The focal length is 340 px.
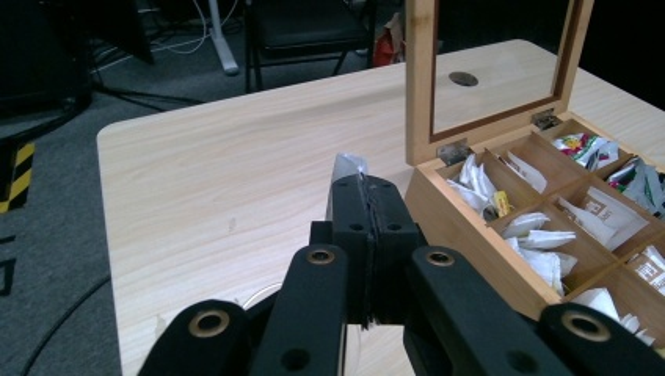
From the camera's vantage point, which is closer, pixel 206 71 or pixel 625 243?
pixel 625 243

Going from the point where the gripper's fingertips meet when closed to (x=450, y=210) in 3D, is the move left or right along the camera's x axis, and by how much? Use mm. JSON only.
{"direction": "right", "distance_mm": 90}

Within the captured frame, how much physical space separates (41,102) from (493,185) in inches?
70.80

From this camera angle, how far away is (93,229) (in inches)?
43.07

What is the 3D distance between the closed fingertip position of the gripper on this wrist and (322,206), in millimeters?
258

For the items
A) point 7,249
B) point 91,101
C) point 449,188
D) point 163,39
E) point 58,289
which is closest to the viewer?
point 449,188

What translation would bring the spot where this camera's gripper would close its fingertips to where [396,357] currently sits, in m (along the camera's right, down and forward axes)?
(0.041, 0.128, 0.156)

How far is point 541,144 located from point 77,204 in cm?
136.1

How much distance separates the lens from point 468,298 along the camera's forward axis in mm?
60

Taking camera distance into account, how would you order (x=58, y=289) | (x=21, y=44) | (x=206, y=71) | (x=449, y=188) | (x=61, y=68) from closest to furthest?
(x=449, y=188) < (x=58, y=289) < (x=21, y=44) < (x=61, y=68) < (x=206, y=71)

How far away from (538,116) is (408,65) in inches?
7.59

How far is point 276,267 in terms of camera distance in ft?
1.037

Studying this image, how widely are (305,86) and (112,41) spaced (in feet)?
5.211

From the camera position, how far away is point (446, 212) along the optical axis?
0.962ft

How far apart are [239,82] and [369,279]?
1812 mm

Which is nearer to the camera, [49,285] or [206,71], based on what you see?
[49,285]

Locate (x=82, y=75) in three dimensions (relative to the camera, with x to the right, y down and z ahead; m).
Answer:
(-1.079, -0.485, 1.455)

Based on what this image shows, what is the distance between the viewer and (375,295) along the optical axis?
3.36 inches

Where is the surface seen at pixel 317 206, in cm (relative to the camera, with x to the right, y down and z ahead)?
(-1.6, 1.9, 37.0)

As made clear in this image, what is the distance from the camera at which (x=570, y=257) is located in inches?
11.04

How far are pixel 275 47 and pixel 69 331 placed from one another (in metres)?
1.011

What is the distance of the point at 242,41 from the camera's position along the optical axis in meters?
2.035

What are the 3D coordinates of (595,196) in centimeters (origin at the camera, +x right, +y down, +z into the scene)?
(24.2, 0.8, 31.1)

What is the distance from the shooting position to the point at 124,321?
0.904 ft

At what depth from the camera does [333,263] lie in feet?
0.233

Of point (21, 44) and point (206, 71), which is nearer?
point (21, 44)

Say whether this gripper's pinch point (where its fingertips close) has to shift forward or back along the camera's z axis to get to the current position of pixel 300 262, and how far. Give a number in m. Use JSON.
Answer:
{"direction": "back", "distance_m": 0.042}
